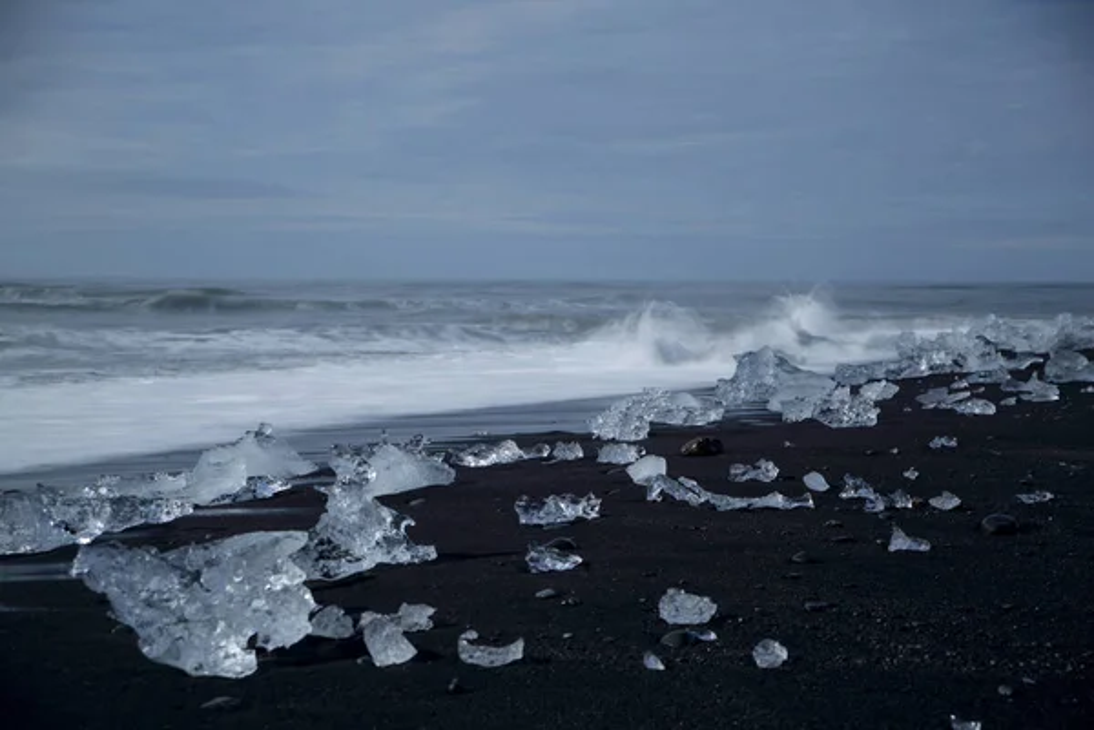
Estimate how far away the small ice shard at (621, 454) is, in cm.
548.0
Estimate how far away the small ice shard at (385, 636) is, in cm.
254.1
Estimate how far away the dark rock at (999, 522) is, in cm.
369.9
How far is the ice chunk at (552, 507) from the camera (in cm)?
412.9
